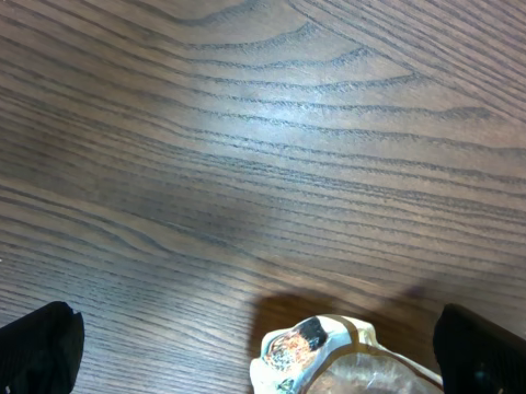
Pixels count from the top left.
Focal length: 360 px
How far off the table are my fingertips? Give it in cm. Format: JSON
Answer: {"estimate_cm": 9.9}
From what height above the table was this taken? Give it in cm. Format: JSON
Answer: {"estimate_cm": 18.3}
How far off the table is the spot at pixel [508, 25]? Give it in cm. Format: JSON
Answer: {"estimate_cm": 0.0}
